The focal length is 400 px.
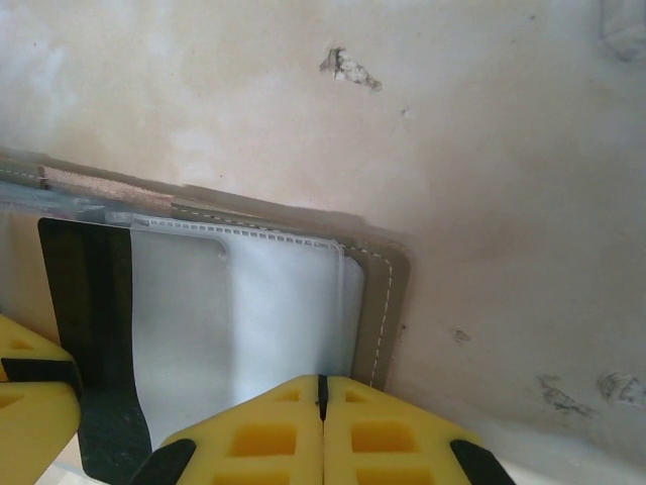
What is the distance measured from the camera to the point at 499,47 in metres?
0.07

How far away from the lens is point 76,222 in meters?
0.11

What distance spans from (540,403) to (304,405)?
4.9 centimetres

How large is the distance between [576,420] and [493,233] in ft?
0.14

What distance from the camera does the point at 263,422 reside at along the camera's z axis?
71mm

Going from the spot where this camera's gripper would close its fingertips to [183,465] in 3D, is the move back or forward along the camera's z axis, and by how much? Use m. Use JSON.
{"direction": "back", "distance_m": 0.035}

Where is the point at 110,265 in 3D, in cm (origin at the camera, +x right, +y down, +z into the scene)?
(-5.8, 0.5, 10.8)

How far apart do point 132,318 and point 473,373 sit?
0.09 meters

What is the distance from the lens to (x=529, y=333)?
79 mm

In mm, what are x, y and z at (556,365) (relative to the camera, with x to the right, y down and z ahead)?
(47, 24, 78)

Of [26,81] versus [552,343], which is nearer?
[552,343]

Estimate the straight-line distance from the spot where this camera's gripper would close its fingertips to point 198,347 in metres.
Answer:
0.04

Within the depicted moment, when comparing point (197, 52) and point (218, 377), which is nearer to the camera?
point (197, 52)

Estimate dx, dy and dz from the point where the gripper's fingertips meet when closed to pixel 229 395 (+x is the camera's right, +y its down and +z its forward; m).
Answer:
(-0.026, 0.005, 0.013)

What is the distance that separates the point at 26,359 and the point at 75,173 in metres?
0.05

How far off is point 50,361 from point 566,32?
137 mm

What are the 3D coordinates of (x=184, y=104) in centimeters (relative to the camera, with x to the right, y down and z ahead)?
(-3.2, -3.3, 9.0)

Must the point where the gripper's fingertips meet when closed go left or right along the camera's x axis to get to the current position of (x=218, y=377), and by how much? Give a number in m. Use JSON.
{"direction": "left", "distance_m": 0.029}

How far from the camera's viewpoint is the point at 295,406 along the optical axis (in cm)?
7.5

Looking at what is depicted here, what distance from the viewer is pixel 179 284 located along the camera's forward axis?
102mm

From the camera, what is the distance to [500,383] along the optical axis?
8.4cm

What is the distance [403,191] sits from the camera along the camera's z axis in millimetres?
79

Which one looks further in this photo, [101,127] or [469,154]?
[101,127]

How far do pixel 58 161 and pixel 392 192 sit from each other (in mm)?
93

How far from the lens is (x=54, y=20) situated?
9.6 cm
